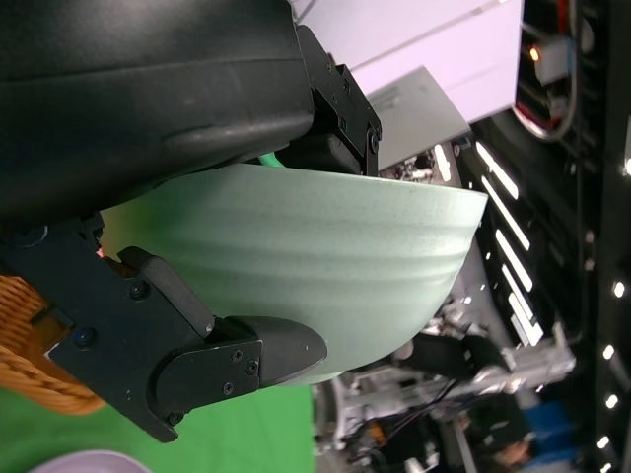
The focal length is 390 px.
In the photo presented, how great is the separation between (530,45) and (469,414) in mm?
3542

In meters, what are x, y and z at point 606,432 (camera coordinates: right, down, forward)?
(3.628, 2.488, 4.864)

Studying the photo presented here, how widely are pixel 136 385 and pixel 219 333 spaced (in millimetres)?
19

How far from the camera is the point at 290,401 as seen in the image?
66.5 cm

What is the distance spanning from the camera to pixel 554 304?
516.7 cm

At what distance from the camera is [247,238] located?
100 mm

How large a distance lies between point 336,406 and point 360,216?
2644 mm

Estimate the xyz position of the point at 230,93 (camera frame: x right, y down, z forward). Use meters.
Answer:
(-0.015, -0.024, 0.064)

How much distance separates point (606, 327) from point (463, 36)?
178.75 inches

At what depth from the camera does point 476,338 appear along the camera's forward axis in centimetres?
198.5

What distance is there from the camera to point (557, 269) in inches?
206.69

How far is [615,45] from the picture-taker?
119.58 inches

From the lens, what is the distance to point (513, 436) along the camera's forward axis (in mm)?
2560

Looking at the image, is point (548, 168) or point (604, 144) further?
point (548, 168)

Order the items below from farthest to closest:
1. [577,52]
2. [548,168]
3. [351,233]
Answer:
1. [548,168]
2. [577,52]
3. [351,233]

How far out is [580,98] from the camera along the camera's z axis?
361.4cm

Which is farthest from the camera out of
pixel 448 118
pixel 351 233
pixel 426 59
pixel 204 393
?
pixel 426 59

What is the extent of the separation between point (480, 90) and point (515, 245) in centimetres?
402.1

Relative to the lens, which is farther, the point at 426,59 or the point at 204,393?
the point at 426,59

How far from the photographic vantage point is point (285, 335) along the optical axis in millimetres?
97

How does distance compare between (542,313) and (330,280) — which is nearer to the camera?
(330,280)

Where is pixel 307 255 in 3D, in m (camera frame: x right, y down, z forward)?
(-0.004, 0.005, 0.102)
